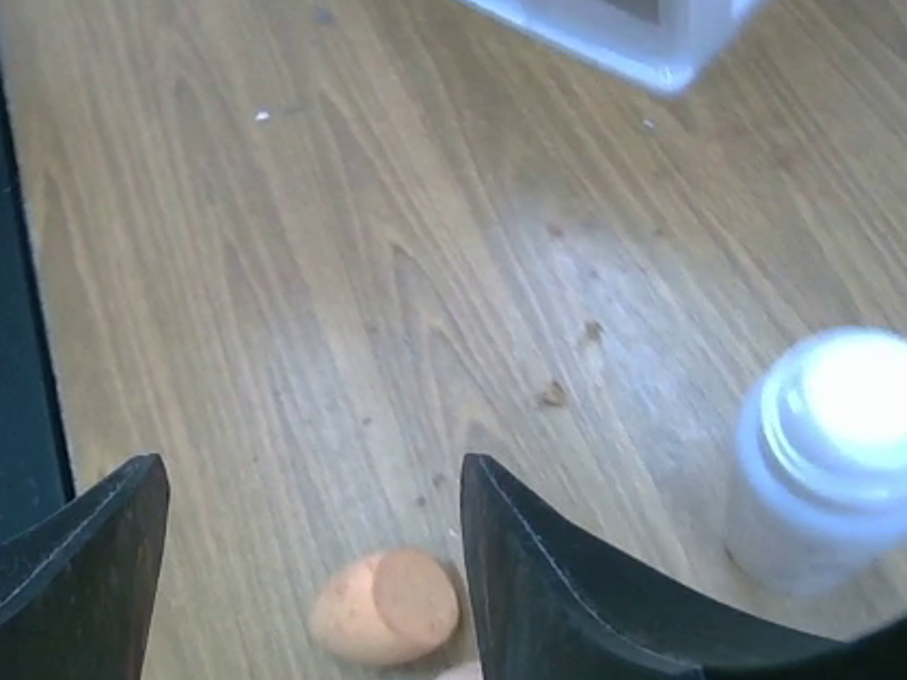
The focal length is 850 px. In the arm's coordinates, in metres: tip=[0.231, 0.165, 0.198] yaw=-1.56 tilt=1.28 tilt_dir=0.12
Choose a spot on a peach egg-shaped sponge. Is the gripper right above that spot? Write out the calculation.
Peach egg-shaped sponge: at (389, 607)
Where the gripper would land: (511, 594)
Offset right in the image ≈ -0.035 m
Offset up in the image ≈ -0.007 m
Image right, in the arm's axes = (cos(yaw), sin(yaw)) = (cos(-1.56), sin(-1.56)) = (0.011, -1.000)
Image up, in the arm's axes = (-sin(yaw), cos(yaw)) = (1.000, 0.011)
Move = offset right × image right + offset up × image up = -0.035 × (0.011, -1.000) + (-0.007) × (1.000, 0.011) = (-0.007, 0.035) m
New position = tip + move = (0.231, 0.165) + (-0.007, 0.035) = (0.224, 0.200) m
Distance to move = √((-0.007)² + 0.035²) = 0.036 m
Lined up (within 0.02 m)? 0.036 ≥ 0.02, so no
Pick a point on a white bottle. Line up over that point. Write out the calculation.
White bottle: at (849, 445)
Where the gripper would land: (511, 594)
Offset right in the image ≈ 0.090 m
Offset up in the image ≈ 0.003 m
Image right, in the arm's axes = (cos(yaw), sin(yaw)) = (cos(-1.56), sin(-1.56)) = (0.011, -1.000)
Image up, in the arm's axes = (-sin(yaw), cos(yaw)) = (1.000, 0.011)
Move = offset right × image right + offset up × image up = 0.090 × (0.011, -1.000) + 0.003 × (1.000, 0.011) = (0.004, -0.090) m
New position = tip + move = (0.231, 0.165) + (0.004, -0.090) = (0.235, 0.075) m
Distance to move = √(0.004² + (-0.090)²) = 0.090 m
Lined up before moving (within 0.02 m)? 0.090 ≥ 0.02, so no
